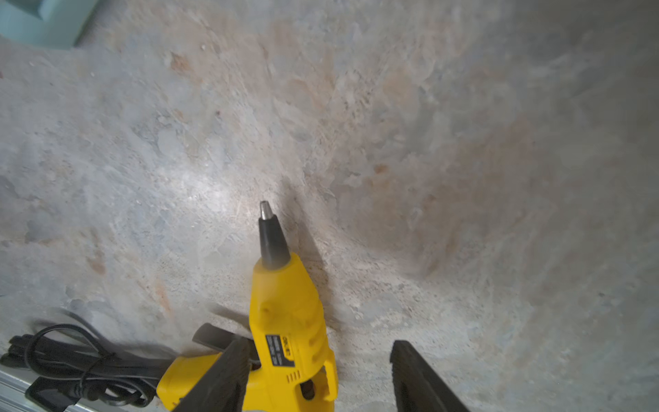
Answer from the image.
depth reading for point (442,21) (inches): 3.2
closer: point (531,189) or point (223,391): point (223,391)
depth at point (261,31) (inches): 3.5
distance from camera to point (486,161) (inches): 3.8
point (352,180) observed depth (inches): 4.2
